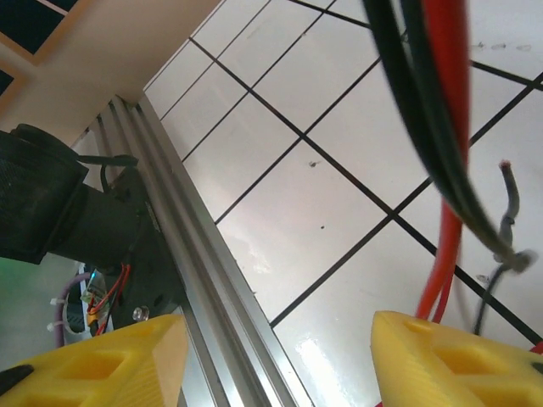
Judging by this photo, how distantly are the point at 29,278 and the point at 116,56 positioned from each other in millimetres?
336

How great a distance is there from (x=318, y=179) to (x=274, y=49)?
172 millimetres

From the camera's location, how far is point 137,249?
0.29 meters

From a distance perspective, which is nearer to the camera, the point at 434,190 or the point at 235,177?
the point at 434,190

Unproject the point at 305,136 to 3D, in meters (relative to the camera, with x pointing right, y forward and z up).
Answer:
(0.026, 0.256, 0.054)

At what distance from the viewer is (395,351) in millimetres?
76

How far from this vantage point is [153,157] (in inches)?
14.95

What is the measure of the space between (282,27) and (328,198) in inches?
8.52

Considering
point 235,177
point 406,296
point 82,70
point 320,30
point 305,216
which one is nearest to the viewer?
point 406,296

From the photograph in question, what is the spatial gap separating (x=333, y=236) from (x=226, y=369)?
10.5 centimetres

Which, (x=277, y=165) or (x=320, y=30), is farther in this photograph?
(x=320, y=30)

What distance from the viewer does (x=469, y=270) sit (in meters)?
0.16

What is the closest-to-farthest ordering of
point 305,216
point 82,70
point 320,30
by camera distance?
point 305,216 < point 320,30 < point 82,70

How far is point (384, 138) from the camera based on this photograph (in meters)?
0.21

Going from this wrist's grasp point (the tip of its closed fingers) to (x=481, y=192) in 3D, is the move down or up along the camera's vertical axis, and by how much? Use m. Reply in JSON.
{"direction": "up", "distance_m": 0.042}

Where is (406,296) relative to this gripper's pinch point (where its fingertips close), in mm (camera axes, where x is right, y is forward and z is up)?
(66, 75, -11)

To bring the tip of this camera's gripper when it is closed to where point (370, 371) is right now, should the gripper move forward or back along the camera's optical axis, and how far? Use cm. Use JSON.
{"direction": "forward", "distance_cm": 7.0}

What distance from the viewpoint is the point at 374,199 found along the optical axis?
201mm

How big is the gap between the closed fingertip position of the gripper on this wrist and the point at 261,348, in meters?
0.12

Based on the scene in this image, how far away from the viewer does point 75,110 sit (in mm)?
518

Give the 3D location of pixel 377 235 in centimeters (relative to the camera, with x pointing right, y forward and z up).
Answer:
(6.1, 19.0, -1.6)

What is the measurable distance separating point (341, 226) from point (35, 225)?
20.1cm

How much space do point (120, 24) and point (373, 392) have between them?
54.4 cm

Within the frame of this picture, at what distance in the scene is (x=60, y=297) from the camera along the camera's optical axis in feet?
1.12

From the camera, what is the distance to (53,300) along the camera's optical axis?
335 millimetres

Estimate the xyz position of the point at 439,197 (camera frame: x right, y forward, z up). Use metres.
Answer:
(0.091, 0.180, 0.005)

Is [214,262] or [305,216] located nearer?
[305,216]
